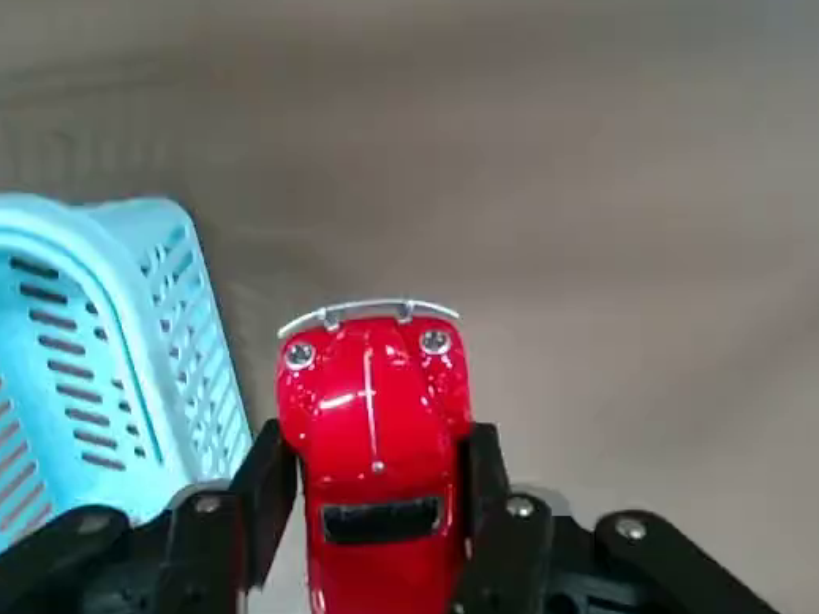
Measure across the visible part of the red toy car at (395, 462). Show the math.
Actual span ≈ 3.4 cm
Endpoints: (301, 462), (459, 462)
Span in pixels = 459 − 301 = 158 px
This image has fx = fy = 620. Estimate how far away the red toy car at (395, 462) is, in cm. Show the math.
Depth = focal length × actual span ÷ span in pixels = 620 × 3.4 ÷ 158 = 13.3 cm
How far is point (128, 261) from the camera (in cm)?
28.5
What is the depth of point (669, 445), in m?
0.512
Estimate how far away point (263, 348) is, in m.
0.484
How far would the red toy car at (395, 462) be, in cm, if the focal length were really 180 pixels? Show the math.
Depth = focal length × actual span ÷ span in pixels = 180 × 3.4 ÷ 158 = 3.9 cm
